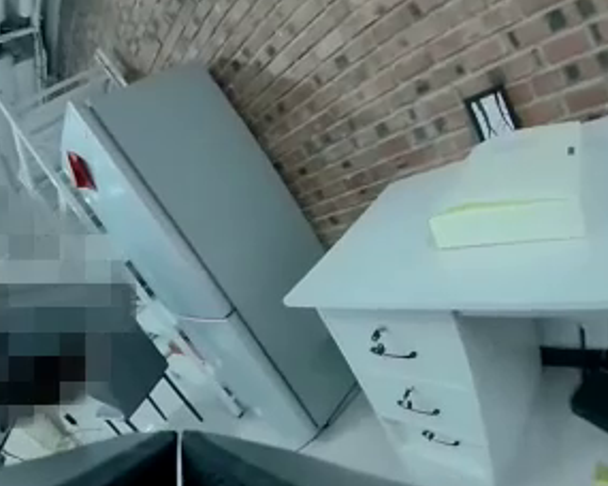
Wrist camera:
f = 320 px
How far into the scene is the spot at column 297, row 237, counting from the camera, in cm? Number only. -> 129.2
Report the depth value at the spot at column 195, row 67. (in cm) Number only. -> 111.7
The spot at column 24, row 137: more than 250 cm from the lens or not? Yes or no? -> no
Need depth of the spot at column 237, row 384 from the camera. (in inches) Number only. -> 54.7
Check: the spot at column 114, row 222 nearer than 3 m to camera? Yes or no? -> yes
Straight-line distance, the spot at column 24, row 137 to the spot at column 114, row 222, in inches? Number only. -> 25.3
